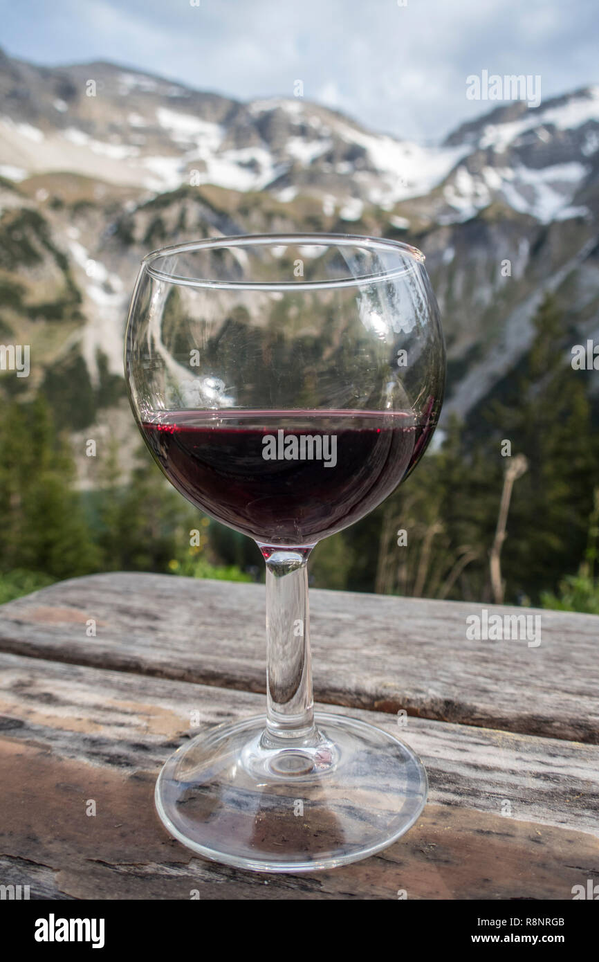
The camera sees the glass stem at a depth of 9 inches.
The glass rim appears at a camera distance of 8 inches.
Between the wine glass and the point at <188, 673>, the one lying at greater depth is the point at <188, 673>.
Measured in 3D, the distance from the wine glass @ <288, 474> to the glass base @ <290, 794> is 3 inches.
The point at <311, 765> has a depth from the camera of 9 inches.
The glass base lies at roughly 8 inches from the camera.
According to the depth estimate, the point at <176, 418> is 9 inches from the camera.
